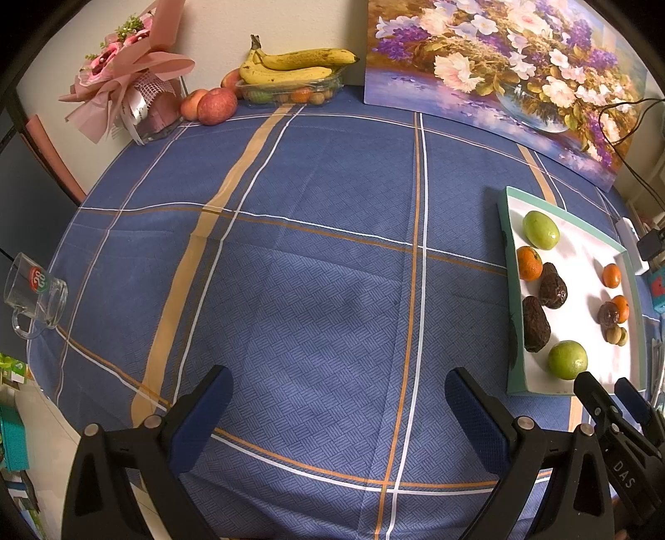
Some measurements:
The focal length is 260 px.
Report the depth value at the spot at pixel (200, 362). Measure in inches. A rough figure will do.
The camera is 8 inches from the spot at pixel (200, 362).
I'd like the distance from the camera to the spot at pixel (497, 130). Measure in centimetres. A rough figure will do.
That's 32 centimetres.
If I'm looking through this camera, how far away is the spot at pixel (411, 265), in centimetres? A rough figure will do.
It's 23 centimetres away.
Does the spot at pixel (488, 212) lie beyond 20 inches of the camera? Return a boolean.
false
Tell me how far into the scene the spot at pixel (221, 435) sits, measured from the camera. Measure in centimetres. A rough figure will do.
Estimated at 17 centimetres.
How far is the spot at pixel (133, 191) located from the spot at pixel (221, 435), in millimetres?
Looks like 385 millimetres.
